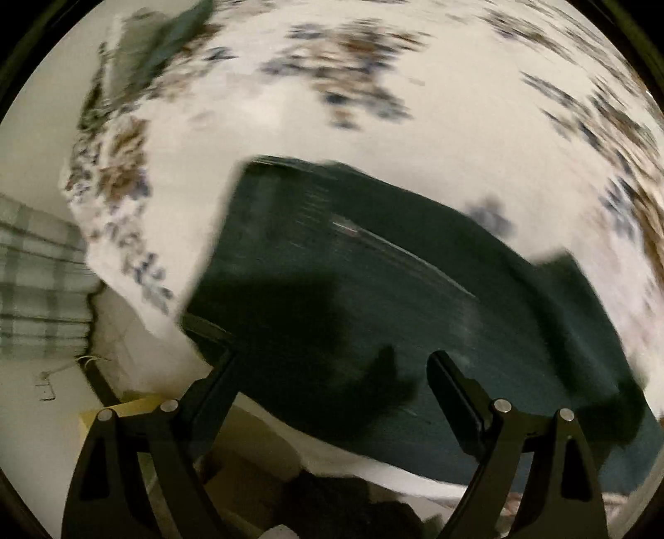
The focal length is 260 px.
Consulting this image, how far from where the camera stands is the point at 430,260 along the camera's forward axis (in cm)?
18.4

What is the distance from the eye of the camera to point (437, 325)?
177 millimetres

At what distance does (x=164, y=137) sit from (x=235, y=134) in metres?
0.145

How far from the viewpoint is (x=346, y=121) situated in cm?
21.0

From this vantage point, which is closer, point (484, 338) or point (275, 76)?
point (484, 338)

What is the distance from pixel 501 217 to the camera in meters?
0.183

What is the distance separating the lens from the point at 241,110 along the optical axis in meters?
0.237

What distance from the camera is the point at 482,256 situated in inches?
6.94

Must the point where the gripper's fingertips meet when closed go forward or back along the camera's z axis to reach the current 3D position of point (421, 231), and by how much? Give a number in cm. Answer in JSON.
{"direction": "forward", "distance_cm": 5.5}

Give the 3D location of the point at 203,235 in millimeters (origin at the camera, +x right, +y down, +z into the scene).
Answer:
(-140, -50, 244)

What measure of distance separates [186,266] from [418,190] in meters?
0.250

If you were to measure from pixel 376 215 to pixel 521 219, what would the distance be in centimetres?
13.6

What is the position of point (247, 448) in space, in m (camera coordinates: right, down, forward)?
(-0.256, 0.496, 0.605)

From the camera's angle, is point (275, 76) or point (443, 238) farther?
point (275, 76)

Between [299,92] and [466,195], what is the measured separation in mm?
208

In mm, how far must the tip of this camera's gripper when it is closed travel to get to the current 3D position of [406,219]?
115

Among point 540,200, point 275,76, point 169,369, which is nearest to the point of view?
point 540,200

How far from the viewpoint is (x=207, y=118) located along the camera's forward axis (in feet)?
0.814

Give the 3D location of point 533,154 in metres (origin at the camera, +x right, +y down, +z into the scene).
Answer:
(0.200, -0.128, 0.171)

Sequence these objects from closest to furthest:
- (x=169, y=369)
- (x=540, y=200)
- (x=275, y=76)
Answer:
(x=540, y=200)
(x=275, y=76)
(x=169, y=369)

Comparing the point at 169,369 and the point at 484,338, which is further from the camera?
the point at 169,369

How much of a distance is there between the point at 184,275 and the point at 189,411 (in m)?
0.225

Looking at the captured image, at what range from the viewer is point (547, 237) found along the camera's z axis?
0.172 m

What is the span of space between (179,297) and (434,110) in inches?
13.32

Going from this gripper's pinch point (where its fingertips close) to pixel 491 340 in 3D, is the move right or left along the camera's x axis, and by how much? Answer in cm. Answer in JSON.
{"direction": "right", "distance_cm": 12.5}

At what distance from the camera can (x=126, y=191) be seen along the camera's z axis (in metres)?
0.278

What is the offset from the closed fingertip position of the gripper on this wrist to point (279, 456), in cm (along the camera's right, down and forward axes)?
(-15.3, 45.9, 45.2)
